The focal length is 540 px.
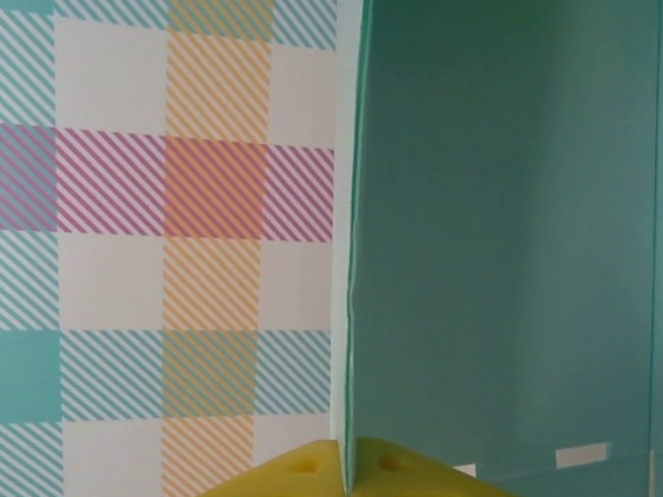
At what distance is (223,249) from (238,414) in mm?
165

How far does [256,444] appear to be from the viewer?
52.9 centimetres

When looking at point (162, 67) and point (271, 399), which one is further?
point (271, 399)

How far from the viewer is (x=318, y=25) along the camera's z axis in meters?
0.48

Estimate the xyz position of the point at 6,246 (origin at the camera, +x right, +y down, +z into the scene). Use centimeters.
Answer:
(-27.4, -0.2, 45.3)

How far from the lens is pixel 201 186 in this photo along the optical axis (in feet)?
1.57

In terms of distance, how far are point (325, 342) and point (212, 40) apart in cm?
29.6

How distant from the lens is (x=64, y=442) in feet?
1.60

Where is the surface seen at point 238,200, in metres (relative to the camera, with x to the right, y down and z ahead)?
(-0.084, -0.044, 0.488)

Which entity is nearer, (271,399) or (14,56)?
(14,56)

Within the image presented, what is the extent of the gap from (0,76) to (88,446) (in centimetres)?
33.0

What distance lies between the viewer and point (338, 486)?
0.07 metres

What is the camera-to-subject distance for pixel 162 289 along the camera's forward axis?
0.49 metres

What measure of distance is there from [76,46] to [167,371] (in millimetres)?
290

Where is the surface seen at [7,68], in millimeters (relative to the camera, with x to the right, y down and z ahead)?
(-259, -144, 434)

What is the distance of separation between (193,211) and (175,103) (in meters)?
0.09

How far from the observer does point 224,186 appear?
48.4 centimetres

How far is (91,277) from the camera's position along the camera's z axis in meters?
0.47

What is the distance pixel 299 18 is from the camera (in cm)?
47.5
